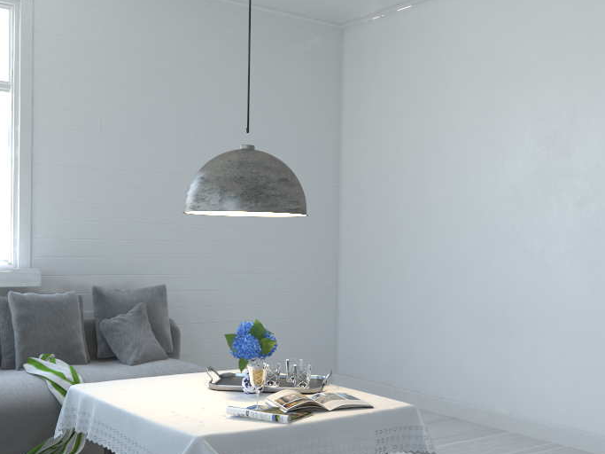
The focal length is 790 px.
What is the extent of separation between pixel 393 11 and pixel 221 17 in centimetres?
161

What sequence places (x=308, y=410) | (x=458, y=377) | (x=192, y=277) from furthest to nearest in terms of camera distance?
(x=192, y=277) → (x=458, y=377) → (x=308, y=410)

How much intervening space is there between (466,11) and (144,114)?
288cm

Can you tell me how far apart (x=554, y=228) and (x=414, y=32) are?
2.39 m

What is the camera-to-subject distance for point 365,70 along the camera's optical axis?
777cm

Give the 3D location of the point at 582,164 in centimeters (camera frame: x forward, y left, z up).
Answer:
(565, -204, 45)

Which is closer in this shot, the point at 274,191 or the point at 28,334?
the point at 274,191

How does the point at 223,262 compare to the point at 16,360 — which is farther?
the point at 223,262

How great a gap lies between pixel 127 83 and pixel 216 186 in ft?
11.8

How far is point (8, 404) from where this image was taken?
491cm

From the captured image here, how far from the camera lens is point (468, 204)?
657 centimetres

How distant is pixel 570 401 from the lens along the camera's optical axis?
566 centimetres

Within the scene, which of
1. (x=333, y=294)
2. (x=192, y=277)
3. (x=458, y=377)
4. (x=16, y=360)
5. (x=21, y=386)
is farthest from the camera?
(x=333, y=294)

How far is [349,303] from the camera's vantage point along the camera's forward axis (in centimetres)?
786

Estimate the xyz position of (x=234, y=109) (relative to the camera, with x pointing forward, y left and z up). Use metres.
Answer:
(7.40, 0.63, 1.09)

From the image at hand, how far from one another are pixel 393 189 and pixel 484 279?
1410 mm

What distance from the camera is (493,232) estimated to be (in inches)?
249

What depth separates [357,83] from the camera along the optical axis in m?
7.87

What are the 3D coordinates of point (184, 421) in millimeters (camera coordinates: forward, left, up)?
(3233, 486, -803)

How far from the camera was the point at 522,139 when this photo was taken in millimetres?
6124

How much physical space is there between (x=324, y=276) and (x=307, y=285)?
23cm

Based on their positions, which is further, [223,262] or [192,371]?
[223,262]

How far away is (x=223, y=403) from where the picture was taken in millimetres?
3595
